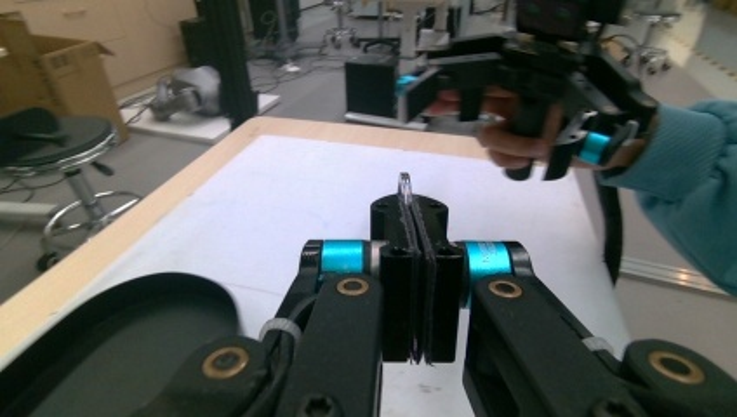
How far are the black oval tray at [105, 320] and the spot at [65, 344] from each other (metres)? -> 0.032
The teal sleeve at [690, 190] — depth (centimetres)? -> 31.1
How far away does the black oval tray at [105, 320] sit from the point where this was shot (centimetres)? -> 33.2
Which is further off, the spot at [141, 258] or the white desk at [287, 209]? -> white desk at [287, 209]
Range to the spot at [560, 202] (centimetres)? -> 48.3
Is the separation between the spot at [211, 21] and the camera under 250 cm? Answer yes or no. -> yes
